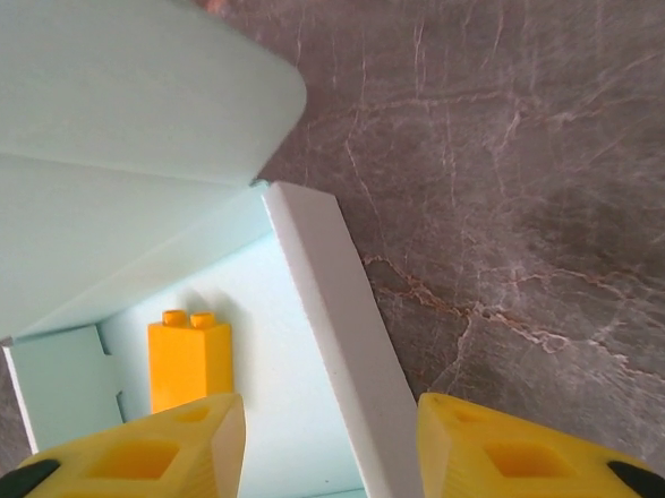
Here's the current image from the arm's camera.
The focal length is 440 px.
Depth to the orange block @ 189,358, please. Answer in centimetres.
17.1

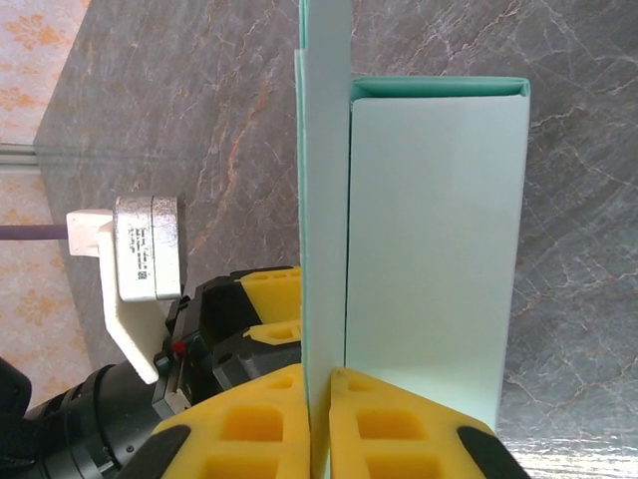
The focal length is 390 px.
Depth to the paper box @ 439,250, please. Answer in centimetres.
10.0

